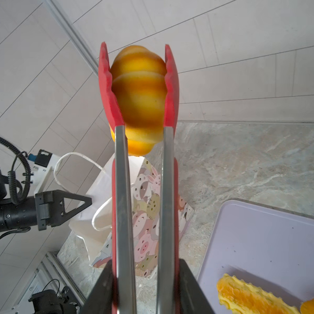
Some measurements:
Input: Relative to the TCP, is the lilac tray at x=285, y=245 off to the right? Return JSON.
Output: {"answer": true}
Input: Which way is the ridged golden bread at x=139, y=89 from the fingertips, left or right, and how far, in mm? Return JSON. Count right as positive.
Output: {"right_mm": -3}
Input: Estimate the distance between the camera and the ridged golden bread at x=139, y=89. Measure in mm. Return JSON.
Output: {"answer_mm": 120}
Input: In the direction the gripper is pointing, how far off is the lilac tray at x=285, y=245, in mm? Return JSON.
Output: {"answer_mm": 208}
